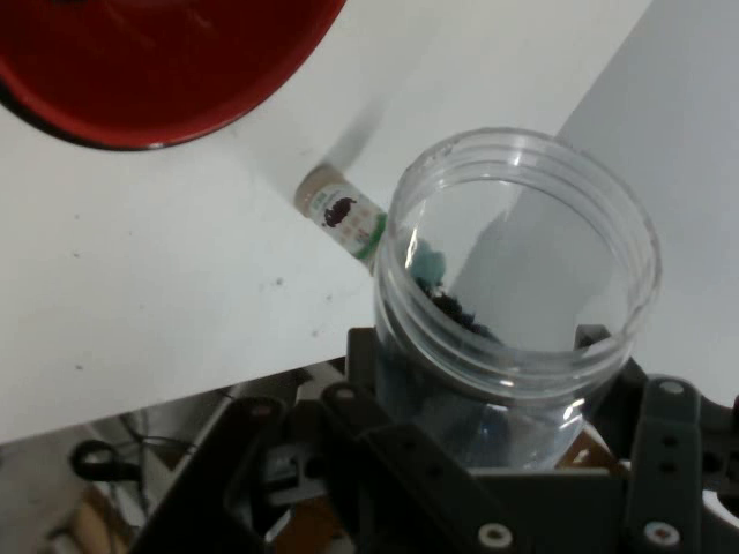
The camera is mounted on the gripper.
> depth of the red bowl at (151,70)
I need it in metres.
0.244m
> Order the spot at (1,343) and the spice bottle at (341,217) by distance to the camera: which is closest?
The spot at (1,343)
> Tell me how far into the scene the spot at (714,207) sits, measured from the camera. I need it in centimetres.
86.2cm
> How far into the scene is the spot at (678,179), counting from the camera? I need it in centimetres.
87.1cm
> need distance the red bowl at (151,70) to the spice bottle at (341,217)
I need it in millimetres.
199mm
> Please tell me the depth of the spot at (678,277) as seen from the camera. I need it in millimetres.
899mm
